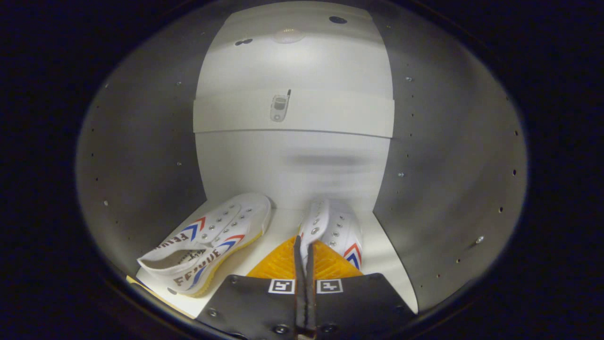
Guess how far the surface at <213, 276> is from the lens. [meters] approx. 0.113 m
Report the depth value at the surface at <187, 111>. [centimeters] approx. 18.9 cm
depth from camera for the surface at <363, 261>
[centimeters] approx. 15.3 cm
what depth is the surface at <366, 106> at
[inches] approx. 7.7 in
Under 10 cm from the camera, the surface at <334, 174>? no
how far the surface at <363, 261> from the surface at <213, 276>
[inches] approx. 7.0 in
